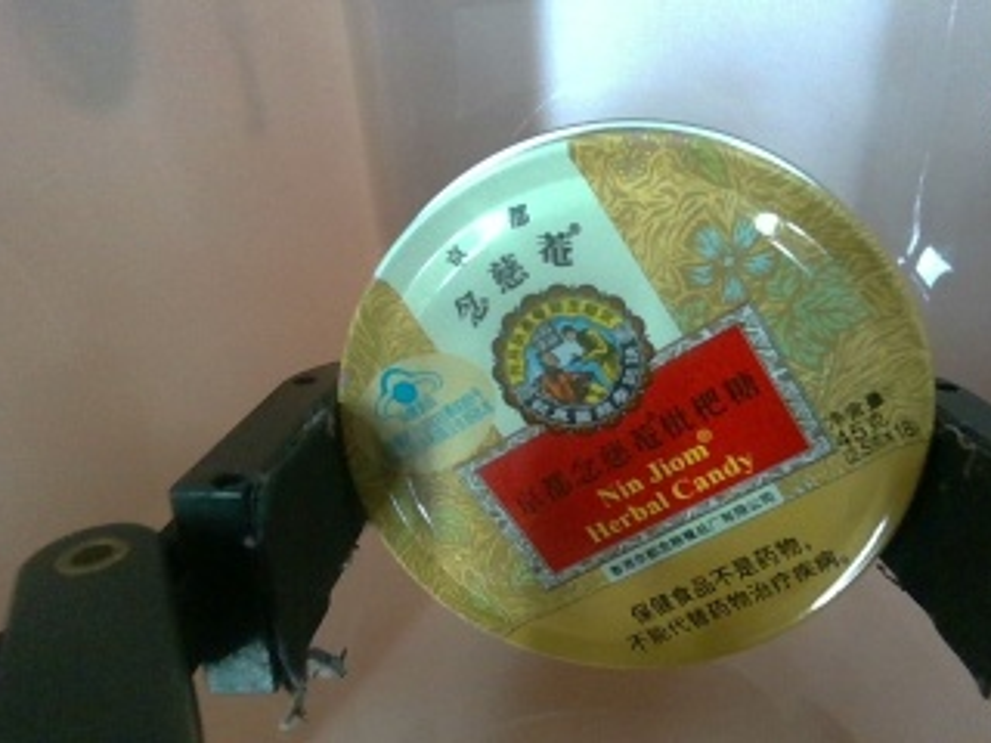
Estimate the distance that separates the round candy tin at (639, 388) and the red label at (586, 487).
Answer: 1.4cm
Looking at the picture, what's the actual width of the round candy tin at (639, 388)?
(A) 6.7cm
(B) 13.8cm
Answer: A
Camera distance of the red label at (586, 487)?
(A) 16.1cm
(B) 8.1cm
(C) 31.8cm
(D) 62.9cm
Answer: B
Camera-to-round candy tin at (639, 388) range?
(A) 3.9cm
(B) 7.7cm
Answer: B
